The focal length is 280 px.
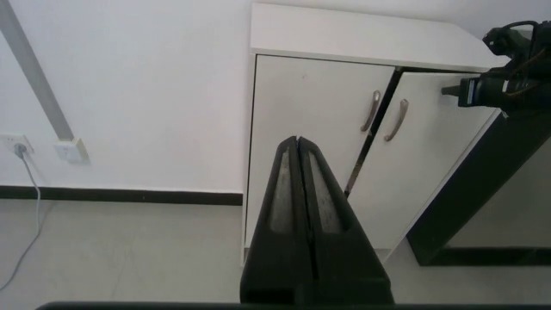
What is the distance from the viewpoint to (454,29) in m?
0.711

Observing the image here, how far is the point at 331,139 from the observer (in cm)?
62.8

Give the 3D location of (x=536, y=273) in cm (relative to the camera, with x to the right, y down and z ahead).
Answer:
(109.8, 48.3, 117.3)

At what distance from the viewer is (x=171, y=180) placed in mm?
1118

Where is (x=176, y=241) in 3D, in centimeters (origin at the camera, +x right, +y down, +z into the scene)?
(-37.9, 32.2, 108.6)

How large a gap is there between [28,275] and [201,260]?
57.2 centimetres

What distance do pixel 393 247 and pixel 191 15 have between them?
97.6cm

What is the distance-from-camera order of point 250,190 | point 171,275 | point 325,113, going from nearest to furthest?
point 325,113, point 250,190, point 171,275

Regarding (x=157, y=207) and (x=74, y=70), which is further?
(x=157, y=207)

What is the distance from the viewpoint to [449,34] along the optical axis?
2.214 feet

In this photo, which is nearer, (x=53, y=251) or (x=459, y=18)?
(x=459, y=18)

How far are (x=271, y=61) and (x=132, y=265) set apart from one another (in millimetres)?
912

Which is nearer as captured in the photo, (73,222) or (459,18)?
(459,18)

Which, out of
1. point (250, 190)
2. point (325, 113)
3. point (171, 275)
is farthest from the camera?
point (171, 275)

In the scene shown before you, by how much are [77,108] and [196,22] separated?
481mm

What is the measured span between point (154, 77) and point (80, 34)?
200 mm

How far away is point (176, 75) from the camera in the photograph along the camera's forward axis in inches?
32.25

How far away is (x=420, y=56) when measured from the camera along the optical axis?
54.2cm

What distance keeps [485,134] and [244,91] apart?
72.6 cm

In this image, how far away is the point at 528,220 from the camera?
95.5 cm

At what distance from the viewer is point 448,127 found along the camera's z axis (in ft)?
2.077

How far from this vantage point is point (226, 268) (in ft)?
3.405

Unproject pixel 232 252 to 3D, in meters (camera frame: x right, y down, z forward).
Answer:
(-0.159, 0.363, 1.081)
